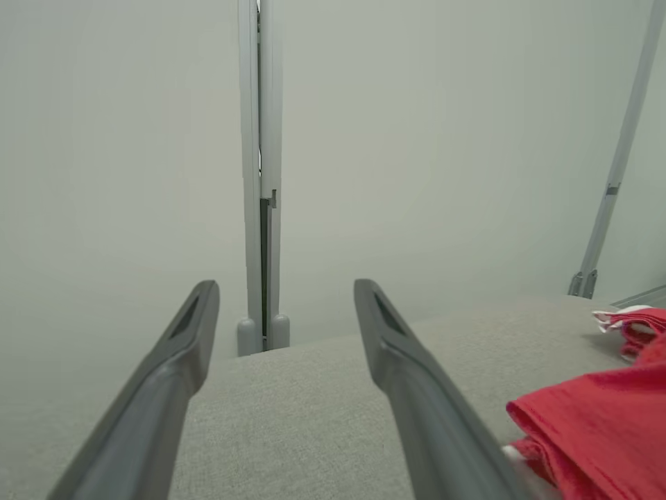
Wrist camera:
What's the distance from my viewpoint to the point at (499,55)? Tell me briefly.
=> The camera sees the point at (499,55) at a depth of 77.7 centimeters.
Depth order question: does the point at (343,83) come after the point at (556,254) going away from the camera? Reply YES or NO.
=> NO
At what distance from the camera does the point at (494,53) appear? Tell me briefly.
=> The point at (494,53) lies at roughly 76.9 centimeters from the camera.
What's the distance to the point at (114,96) from the camera position? Tell me briefly.
=> Seen from the camera, the point at (114,96) lies at a depth of 48.3 centimeters.
How far away does the point at (657,388) sit from the point where this was shot? Tell me briefly.
=> From where the picture was taken, the point at (657,388) is about 24.0 centimeters away.
Distance between the point at (258,77) and the point at (657,388) please
Tell me briefly.
=> The 3D distance between the point at (258,77) and the point at (657,388) comes to 62.6 centimeters.
what depth is the point at (258,77) at
Tell me briefly.
=> Relative to the camera, the point at (258,77) sits at a depth of 58.2 centimeters.
